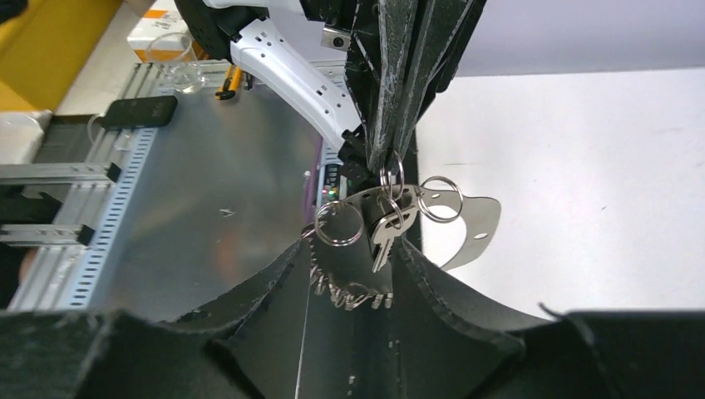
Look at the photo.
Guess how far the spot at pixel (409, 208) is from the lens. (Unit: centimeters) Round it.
17 centimeters
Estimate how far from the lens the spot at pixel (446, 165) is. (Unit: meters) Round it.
0.60 meters
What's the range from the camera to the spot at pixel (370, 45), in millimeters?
182 millimeters
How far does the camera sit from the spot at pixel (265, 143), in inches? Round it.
26 inches
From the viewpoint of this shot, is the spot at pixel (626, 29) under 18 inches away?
no
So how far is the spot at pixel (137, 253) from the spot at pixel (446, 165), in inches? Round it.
20 inches
